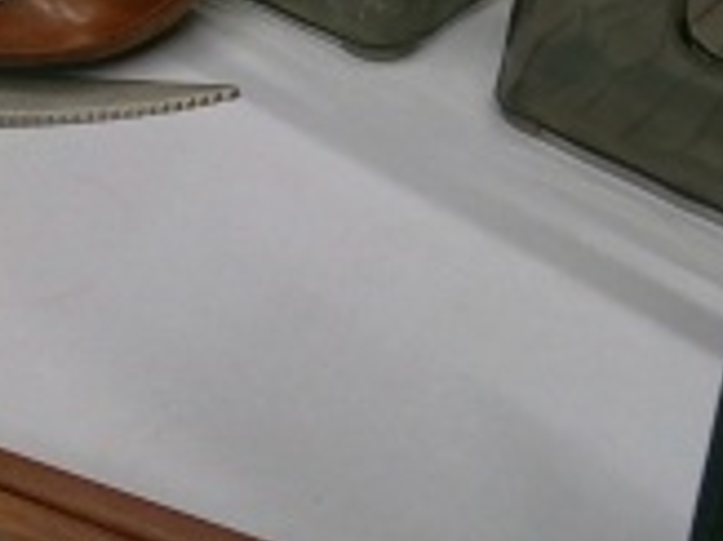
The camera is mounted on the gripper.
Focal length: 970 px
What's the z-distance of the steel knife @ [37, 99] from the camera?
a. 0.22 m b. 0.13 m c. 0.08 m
a
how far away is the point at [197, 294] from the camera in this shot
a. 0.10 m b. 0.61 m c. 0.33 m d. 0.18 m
d
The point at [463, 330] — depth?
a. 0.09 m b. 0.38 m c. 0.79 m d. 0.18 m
d
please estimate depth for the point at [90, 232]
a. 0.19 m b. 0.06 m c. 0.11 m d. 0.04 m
a
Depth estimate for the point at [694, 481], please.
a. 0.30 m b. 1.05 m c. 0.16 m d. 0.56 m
c
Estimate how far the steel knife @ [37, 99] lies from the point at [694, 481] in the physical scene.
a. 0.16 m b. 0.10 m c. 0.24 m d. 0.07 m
a
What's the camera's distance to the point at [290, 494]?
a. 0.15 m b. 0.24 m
a
